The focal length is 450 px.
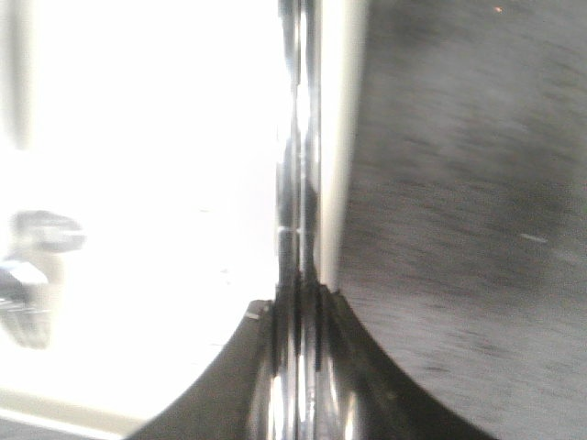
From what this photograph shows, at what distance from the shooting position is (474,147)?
0.176m

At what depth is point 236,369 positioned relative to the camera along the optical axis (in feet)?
0.263

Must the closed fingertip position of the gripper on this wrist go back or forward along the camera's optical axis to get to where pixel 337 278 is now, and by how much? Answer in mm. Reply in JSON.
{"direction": "forward", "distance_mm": 72}

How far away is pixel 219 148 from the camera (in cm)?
17.9

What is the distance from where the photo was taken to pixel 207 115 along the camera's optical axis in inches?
6.95

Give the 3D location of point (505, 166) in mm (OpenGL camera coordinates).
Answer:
(83, 17, -176)

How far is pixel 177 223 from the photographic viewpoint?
0.186 m

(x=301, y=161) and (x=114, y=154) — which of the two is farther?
(x=114, y=154)

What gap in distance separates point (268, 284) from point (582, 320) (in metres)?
0.129

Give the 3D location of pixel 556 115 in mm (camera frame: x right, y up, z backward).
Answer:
(100, 36, -172)

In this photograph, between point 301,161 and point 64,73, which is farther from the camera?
point 64,73

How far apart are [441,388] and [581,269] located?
7.5cm

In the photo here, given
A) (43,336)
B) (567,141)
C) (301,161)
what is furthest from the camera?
(43,336)

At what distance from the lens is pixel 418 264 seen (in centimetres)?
18.6

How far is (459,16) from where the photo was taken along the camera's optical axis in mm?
167

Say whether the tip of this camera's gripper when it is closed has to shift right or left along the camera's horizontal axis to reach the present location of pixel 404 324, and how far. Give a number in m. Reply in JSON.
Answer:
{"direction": "right", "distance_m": 0.045}

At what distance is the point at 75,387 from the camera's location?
20.6 cm

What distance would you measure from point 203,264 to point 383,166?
0.277ft

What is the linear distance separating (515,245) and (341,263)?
69 mm

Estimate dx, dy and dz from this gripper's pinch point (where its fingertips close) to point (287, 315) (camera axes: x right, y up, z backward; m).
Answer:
(-0.004, 0.004, -0.001)

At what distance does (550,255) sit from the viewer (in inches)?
7.14

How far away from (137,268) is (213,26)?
0.335 ft

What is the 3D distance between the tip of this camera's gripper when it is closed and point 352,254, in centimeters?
7.5

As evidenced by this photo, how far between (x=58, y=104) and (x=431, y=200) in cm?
15.3

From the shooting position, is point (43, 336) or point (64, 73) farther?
point (43, 336)

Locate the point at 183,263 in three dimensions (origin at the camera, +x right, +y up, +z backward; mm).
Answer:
(-45, -23, -190)

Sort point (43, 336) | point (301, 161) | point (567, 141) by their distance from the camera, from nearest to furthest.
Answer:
point (301, 161), point (567, 141), point (43, 336)
